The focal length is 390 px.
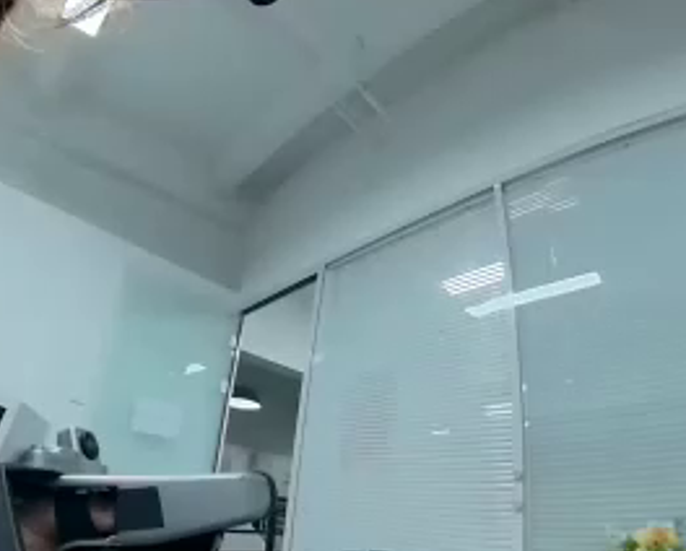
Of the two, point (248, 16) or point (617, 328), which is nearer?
point (617, 328)

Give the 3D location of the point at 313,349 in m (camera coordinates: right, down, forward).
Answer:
(-0.163, 0.393, 2.066)

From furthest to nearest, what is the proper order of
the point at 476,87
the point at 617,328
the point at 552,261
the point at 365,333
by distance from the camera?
the point at 476,87, the point at 365,333, the point at 552,261, the point at 617,328

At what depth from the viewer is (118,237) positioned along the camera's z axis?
2460 mm

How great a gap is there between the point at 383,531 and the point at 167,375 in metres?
1.720

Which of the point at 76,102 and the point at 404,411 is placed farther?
the point at 76,102

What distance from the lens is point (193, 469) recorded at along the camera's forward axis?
7.229 ft

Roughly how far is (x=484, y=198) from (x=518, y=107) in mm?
542

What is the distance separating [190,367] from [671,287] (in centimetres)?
258.4

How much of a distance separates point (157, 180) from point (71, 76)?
0.994 m

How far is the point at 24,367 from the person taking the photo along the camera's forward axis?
1.752 m

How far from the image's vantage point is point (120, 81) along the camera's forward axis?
2553mm

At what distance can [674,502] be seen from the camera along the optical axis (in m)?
0.694

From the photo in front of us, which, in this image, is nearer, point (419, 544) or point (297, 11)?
point (419, 544)

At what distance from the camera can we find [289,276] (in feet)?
8.397

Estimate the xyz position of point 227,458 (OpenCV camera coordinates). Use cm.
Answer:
(-80.3, 121.3, 239.4)

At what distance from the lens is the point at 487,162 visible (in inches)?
70.16

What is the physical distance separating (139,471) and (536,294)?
227.7cm

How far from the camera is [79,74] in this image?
2.460m

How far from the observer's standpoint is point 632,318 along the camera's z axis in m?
1.022

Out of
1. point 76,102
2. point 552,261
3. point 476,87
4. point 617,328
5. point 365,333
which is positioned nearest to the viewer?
point 617,328

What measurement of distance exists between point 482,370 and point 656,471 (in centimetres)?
66.0

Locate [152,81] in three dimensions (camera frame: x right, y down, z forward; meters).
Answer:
(-1.313, -1.387, 2.570)
